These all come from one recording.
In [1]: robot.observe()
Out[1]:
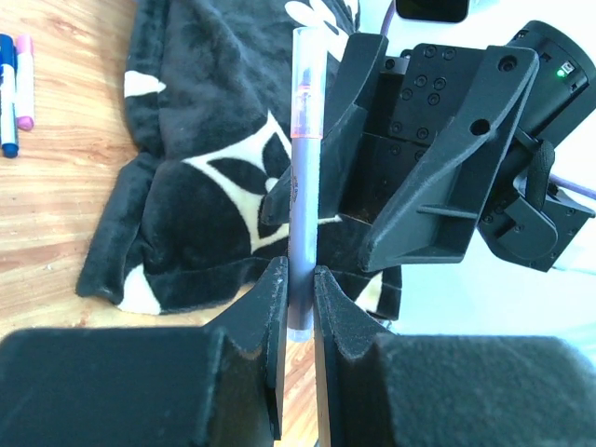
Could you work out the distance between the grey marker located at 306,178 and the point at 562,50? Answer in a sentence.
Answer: I'd say 19.1cm.
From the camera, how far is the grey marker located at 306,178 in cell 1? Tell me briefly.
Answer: Looks like 13.5cm.
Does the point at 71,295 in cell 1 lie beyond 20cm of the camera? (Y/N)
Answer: Y.
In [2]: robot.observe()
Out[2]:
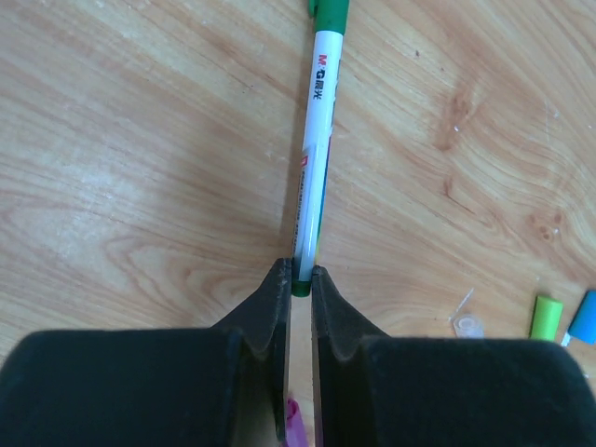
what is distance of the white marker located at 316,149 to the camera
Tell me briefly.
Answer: Depth: 13.3cm.
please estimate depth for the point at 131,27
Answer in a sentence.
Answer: The camera is 11.8cm from the point at 131,27.
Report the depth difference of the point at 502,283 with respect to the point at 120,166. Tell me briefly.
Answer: Close to 7.0cm.
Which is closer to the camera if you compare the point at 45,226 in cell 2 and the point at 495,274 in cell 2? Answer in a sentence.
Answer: That's the point at 45,226 in cell 2.
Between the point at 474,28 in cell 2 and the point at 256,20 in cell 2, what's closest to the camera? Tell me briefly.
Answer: Looks like the point at 256,20 in cell 2.
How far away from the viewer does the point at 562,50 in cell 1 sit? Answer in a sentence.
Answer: I'd say 21.3cm.
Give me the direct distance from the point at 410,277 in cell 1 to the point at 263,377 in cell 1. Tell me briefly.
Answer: Just about 71.5cm.
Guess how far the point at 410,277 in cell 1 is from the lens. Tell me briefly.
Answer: Estimated at 73.8cm.
